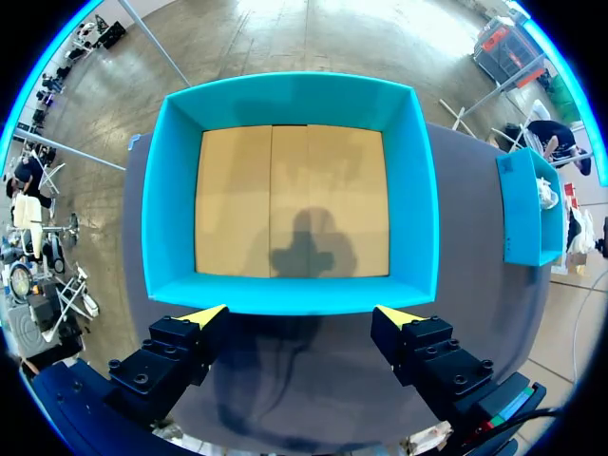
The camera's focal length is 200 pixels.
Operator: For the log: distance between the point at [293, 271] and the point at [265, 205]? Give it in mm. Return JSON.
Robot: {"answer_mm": 121}
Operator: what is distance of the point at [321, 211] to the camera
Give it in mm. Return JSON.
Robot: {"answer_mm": 338}
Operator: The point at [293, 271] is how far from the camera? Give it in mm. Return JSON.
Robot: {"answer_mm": 337}
